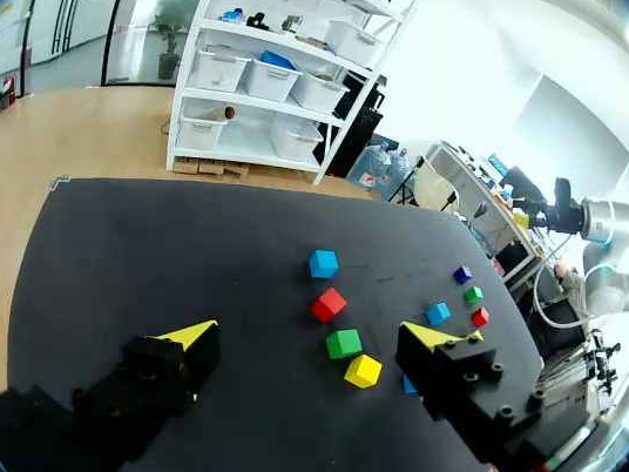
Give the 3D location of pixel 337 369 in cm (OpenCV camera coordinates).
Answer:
(2.9, 16.6, 27.6)

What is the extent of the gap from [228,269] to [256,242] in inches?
2.65

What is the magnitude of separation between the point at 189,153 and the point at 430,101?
225.1 centimetres

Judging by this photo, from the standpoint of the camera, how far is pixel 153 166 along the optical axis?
4.315 feet

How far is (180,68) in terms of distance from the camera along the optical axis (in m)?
0.922

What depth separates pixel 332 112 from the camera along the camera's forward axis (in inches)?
60.17

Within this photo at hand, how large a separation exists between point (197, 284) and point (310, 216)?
0.244 m

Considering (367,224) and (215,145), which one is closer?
(367,224)

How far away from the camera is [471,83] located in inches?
75.13

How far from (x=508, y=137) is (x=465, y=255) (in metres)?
2.791

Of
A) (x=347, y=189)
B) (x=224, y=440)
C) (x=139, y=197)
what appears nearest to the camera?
(x=224, y=440)

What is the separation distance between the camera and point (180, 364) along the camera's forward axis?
0.063 m

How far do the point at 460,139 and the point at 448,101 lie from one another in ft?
1.941

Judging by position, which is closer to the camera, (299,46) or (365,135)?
(299,46)

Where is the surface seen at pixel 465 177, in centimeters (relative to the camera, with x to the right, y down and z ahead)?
(190.0, -72.6, 263.2)

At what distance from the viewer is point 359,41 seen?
1.089 m

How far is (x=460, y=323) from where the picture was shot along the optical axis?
17.10 inches

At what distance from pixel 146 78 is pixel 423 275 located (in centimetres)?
336.2

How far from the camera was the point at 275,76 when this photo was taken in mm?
1172

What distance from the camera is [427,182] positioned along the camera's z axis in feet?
5.299

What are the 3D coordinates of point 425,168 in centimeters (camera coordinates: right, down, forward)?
(80.5, -48.7, 161.7)

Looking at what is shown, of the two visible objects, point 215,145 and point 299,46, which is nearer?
point 299,46

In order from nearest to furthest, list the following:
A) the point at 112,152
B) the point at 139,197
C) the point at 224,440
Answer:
the point at 224,440 < the point at 139,197 < the point at 112,152
